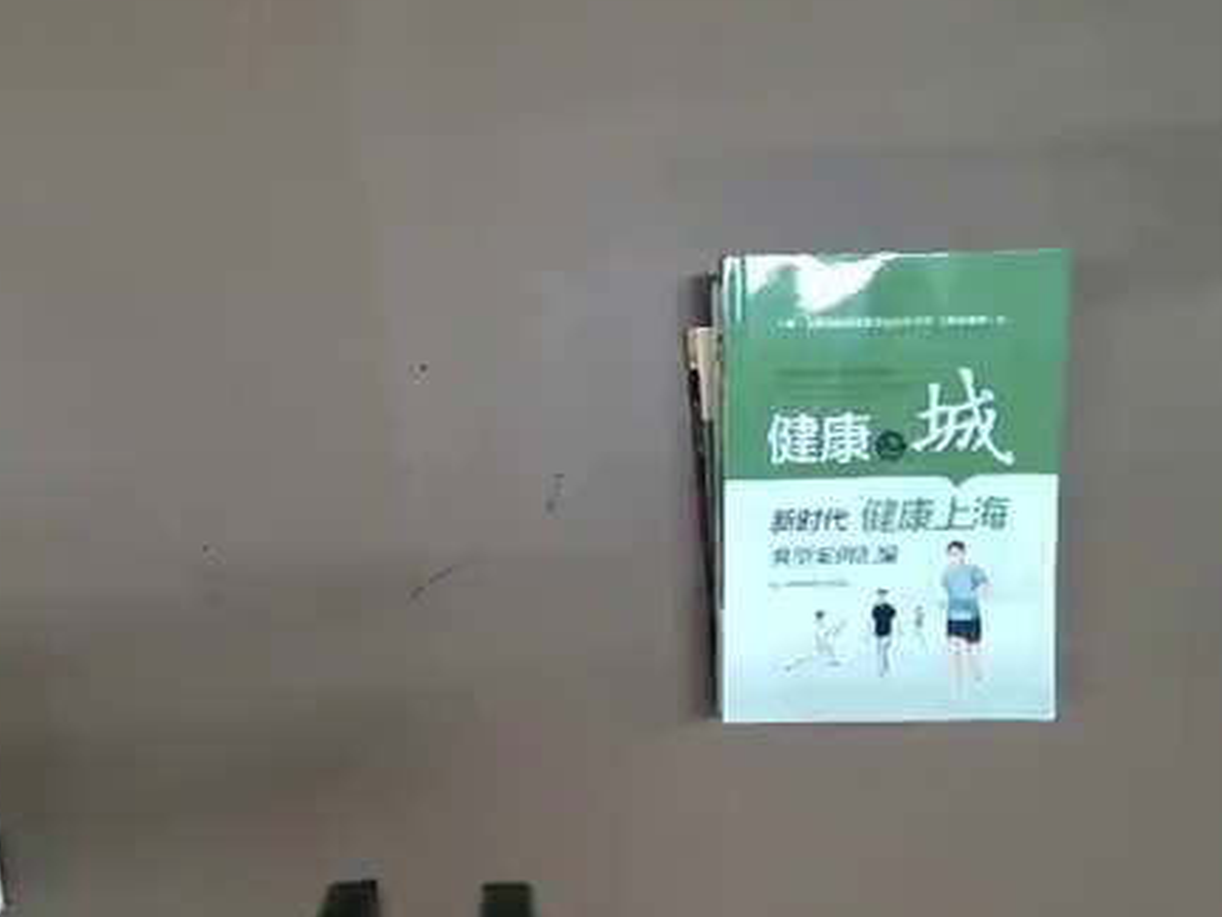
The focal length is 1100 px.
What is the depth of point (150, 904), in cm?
62.3
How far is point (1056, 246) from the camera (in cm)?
58.1
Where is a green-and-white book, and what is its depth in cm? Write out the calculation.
Position in the image: (893, 489)
Opposite edges: (881, 251), (886, 719)
Size in pixels = √((886 - 881)² + (719 - 251)²) = 468 px
Actual size ≈ 24.1 cm
Distance = focal length · actual size / size in pixels = 1100 · 24.1 / 468 = 56.6 cm
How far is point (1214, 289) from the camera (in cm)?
58.3
